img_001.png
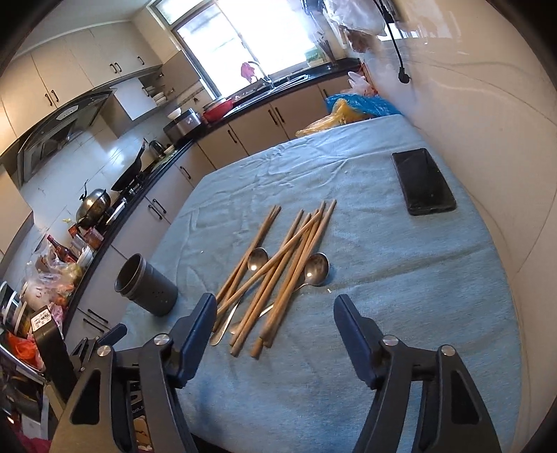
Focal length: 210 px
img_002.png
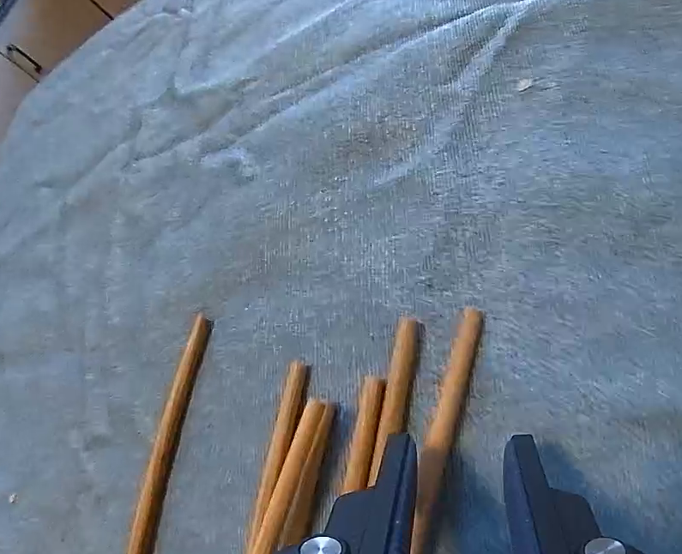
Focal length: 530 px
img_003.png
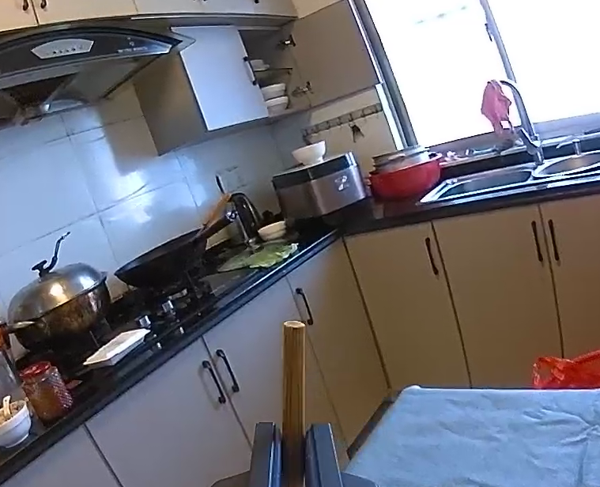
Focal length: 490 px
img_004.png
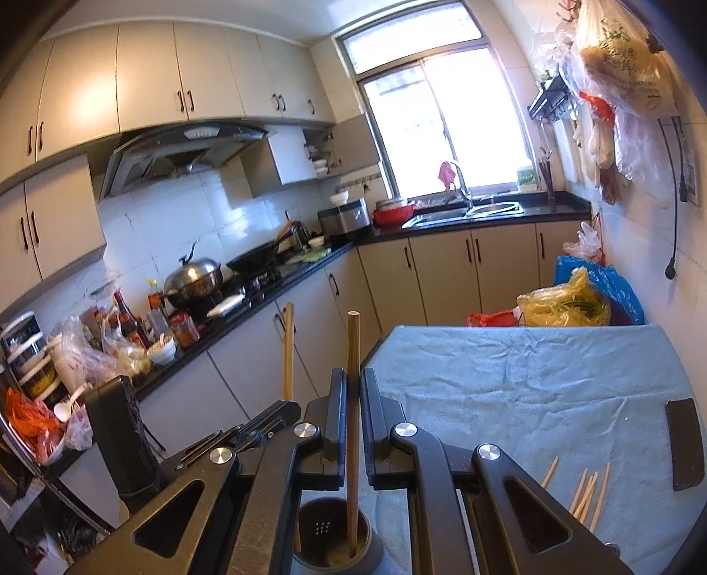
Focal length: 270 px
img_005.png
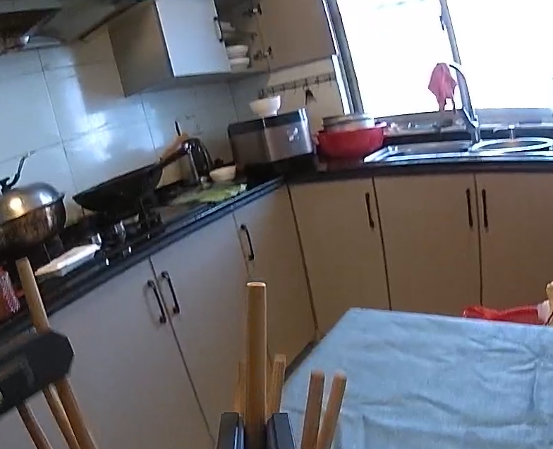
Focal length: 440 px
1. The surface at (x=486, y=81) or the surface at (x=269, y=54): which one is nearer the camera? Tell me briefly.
Pretty sure it's the surface at (x=486, y=81).
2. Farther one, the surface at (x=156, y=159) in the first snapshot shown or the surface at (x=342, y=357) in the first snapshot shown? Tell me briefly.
My answer is the surface at (x=156, y=159) in the first snapshot shown.
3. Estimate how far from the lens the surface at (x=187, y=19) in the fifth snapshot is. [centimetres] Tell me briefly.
Roughly 164.1 cm from the viewpoint.
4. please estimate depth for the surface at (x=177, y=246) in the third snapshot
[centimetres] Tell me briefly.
The depth is 141.3 cm.
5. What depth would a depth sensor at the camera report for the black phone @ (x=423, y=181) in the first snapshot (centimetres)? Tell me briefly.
Estimated at 26.1 cm.
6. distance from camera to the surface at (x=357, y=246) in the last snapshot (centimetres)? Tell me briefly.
165.6 cm or so.
